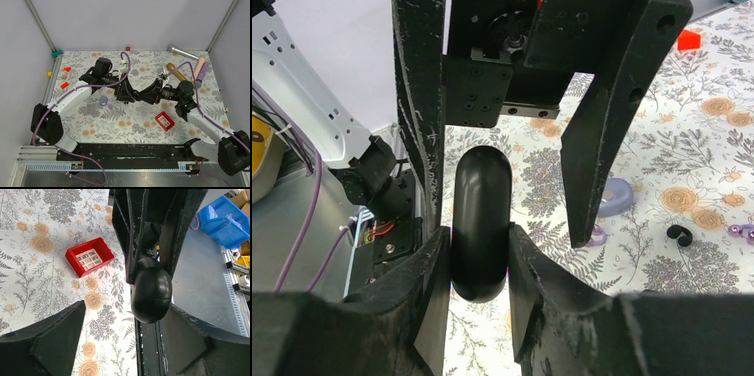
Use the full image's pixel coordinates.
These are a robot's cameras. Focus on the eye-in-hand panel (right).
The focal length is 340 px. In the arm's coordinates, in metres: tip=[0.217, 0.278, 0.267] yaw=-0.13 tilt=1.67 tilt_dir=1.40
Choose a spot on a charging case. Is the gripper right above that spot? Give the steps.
Charging case: at (481, 194)
Spot straight below the gripper: (479, 231)
Error right in the picture ≈ 0.008 m
Error up in the picture ≈ 0.002 m
Picture right, in the arm's axes = (cos(yaw), sin(yaw)) = (cos(-0.13), sin(-0.13)) = (0.992, -0.130)
Picture up, in the arm's axes = (-sin(yaw), cos(yaw)) = (0.130, 0.992)
Move = error right * picture right + error up * picture up = 0.008 * (0.992, -0.130) + 0.002 * (0.130, 0.992) = (0.008, 0.001) m
New position = tip + move = (0.217, 0.278) + (0.008, 0.001) = (0.225, 0.279) m
Distance to move = sqrt(0.008^2 + 0.001^2) = 0.008 m
Lined up (within 0.02 m)? 0.008 < 0.02, so yes
